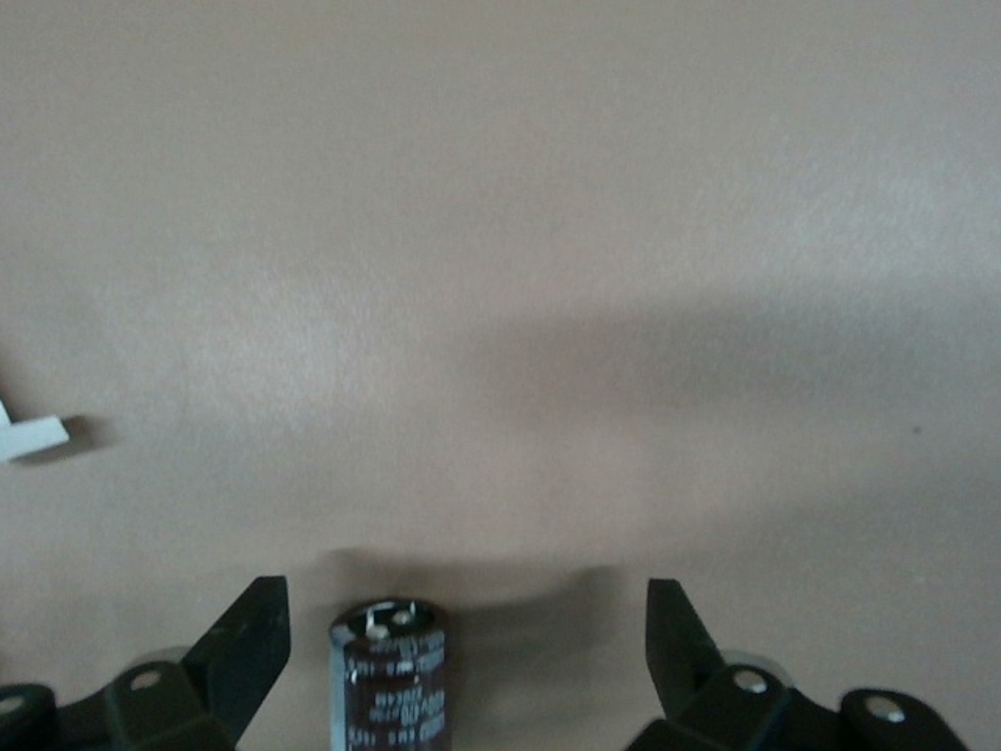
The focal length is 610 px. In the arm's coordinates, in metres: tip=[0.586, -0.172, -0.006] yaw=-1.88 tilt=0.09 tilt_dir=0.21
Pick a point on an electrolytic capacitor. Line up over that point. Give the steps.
Electrolytic capacitor: at (390, 673)
Going straight down, the gripper lands at: (467, 611)
Error right in the picture ≈ -0.015 m
Error up in the picture ≈ -0.004 m
Picture right, in the arm's axes = (cos(yaw), sin(yaw)) = (cos(-1.88), sin(-1.88)) = (-0.304, -0.953)
Picture up, in the arm's axes = (-sin(yaw), cos(yaw)) = (0.953, -0.304)
Move = error right × picture right + error up × picture up = -0.015 × (-0.304, -0.953) + (-0.004) × (0.953, -0.304) = (0.001, 0.016) m
Goal = tip + move = (0.586, -0.172) + (0.001, 0.016) = (0.587, -0.156) m
Distance to move = √(0.001² + 0.016²) = 0.016 m
Lined up already (within 0.02 m)? 0.016 < 0.02, so yes
